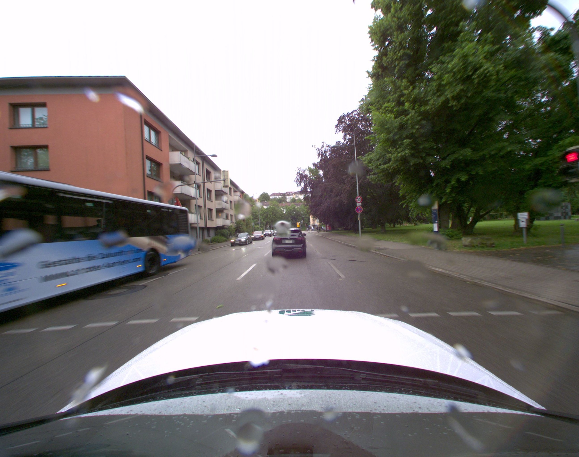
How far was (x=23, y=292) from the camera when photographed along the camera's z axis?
4.38 metres

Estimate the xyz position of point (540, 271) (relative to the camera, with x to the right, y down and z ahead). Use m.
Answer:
(6.92, 1.24, 6.08)

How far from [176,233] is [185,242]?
816mm

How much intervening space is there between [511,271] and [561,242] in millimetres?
7476

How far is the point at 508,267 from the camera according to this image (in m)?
6.82

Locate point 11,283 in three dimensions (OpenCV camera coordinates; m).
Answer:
(-5.50, 1.08, 4.22)

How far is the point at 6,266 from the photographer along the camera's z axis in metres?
4.15

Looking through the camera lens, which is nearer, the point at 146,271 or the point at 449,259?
the point at 146,271

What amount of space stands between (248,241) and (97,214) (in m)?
17.5

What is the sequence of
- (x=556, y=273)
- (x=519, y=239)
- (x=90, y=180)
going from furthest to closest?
(x=90, y=180)
(x=519, y=239)
(x=556, y=273)

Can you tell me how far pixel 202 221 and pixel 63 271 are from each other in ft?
77.6

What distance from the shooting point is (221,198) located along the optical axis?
117ft

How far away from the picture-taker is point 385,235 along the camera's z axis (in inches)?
895

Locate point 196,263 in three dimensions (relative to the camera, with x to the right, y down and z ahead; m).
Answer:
(-5.13, 1.89, 11.45)

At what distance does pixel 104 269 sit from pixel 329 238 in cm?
2605

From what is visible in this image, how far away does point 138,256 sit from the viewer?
765 cm

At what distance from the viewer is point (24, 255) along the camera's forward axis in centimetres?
445

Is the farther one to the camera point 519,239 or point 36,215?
point 519,239

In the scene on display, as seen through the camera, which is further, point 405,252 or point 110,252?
point 405,252

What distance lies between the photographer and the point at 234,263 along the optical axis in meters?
10.0

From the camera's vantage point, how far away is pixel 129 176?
1480 cm

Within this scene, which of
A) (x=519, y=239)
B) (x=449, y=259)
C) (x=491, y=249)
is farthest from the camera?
(x=519, y=239)

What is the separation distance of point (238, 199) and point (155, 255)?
129ft
